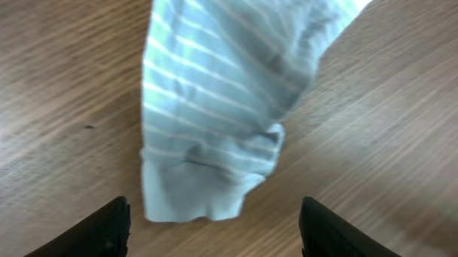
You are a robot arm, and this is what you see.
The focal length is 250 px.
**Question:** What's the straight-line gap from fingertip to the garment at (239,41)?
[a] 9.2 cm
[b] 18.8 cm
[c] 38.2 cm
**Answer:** a

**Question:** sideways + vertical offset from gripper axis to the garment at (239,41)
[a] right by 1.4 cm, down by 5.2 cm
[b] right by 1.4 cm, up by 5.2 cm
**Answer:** b

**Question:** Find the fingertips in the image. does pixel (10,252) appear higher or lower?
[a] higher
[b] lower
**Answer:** b

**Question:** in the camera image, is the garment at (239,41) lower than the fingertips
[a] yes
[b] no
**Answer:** b

